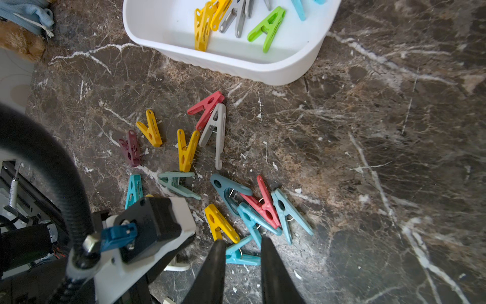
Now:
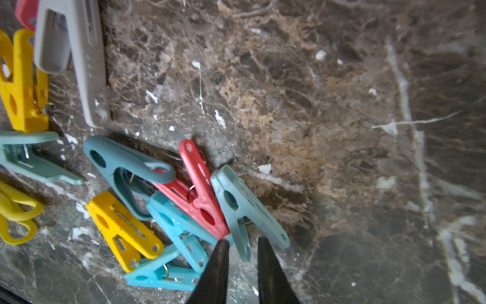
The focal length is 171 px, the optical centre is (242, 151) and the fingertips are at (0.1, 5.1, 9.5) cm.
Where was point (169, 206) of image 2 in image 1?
[249, 209]
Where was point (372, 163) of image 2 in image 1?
[354, 187]
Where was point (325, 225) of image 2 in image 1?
[335, 224]
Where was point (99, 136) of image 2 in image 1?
[218, 173]
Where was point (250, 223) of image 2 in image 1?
[292, 220]
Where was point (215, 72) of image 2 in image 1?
[273, 145]
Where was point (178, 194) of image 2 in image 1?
[254, 202]
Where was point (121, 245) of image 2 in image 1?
[219, 233]
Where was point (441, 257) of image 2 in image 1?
[409, 246]
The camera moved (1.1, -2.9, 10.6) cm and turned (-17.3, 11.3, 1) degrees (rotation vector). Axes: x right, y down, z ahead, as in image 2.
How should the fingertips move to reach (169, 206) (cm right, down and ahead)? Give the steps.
Same point in image 1: (249, 209)
Lens distortion: small
Without the rotation = (249, 209) rotated by (17.3, -11.3, -1) degrees = (216, 156)
Disparity in y = 156 - 206 = -50 px
Pixels from centre = 156 - 151 = 5 px
Depth = (focal length · move down - pixels from centre · move ahead) / disparity = (171 · (-2.9) - 5 · 10.6) / (-50) = (-495.9 - 53) / (-50) = -548.9 / (-50) = 11.0 cm
Right of the camera ≈ -4.7 cm
Down from the camera ≈ 3.3 cm
From the fingertips = (right, down, depth) - fingertips = (-4.7, 3.3, 11.0) - (0.1, 5.1, 9.5) = (-4.8, -1.8, 1.5) cm
Between the fingers? no
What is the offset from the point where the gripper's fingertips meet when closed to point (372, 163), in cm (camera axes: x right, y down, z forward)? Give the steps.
Same point in image 1: (354, 187)
Lens distortion: small
Without the rotation = (354, 187) rotated by (17.3, -11.3, -1) degrees = (310, 132)
Disparity in x = 310 - 372 = -62 px
Pixels from centre = 310 - 242 = 68 px
Depth = (focal length · move right - pixels from centre · move ahead) / disparity = (171 · 1.1 - 68 · 10.6) / (-62) = (188.1 - 720.8) / (-62) = -532.7 / (-62) = 8.6 cm
Right of the camera = (x - centre x) · depth / focal length = (372 - 242) · 8.6 / 171 = 6.5 cm
Down from the camera = (y - centre y) · depth / focal length = (163 - 151) · 8.6 / 171 = 0.6 cm
From the fingertips = (right, down, depth) - fingertips = (6.5, 0.6, 8.6) - (0.1, 5.1, 9.5) = (6.4, -4.5, -0.9) cm
Between the fingers? no
